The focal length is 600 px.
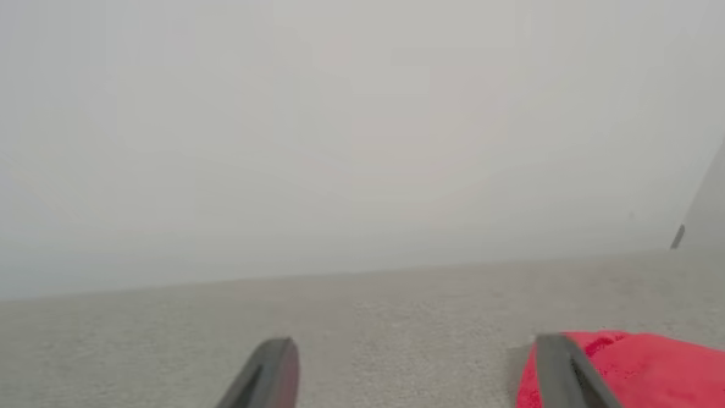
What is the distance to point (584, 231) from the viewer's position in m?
0.760

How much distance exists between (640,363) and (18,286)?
1.680 feet

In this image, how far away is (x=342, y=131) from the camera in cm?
57.6

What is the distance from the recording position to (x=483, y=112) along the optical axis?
619 mm

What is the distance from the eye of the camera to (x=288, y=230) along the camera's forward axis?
61.1 cm

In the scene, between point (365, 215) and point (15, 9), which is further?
point (365, 215)

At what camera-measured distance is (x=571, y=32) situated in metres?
0.604

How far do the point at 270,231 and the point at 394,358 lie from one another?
0.268 meters

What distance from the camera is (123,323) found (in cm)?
39.4

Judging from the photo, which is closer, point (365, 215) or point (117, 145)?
point (117, 145)

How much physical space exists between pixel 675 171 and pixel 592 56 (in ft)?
0.812

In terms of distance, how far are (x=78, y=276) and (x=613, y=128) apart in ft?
1.923

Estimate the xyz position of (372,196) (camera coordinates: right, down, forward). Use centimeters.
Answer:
(1.1, -0.8, 62.5)

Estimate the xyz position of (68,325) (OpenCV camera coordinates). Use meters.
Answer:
(-0.185, 0.077, 0.390)

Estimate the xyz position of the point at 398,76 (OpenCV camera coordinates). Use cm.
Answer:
(3.4, -11.8, 56.8)

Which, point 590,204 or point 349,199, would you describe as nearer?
point 349,199

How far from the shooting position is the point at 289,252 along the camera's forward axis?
0.624 m

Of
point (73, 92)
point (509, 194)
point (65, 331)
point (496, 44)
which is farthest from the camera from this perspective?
point (509, 194)

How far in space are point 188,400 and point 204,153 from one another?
26.0cm

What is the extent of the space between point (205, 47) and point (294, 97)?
8.4 centimetres

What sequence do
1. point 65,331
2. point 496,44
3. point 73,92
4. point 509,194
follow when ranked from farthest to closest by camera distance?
point 509,194, point 496,44, point 73,92, point 65,331

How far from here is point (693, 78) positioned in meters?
0.692

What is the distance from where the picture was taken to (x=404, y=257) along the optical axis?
0.677 meters
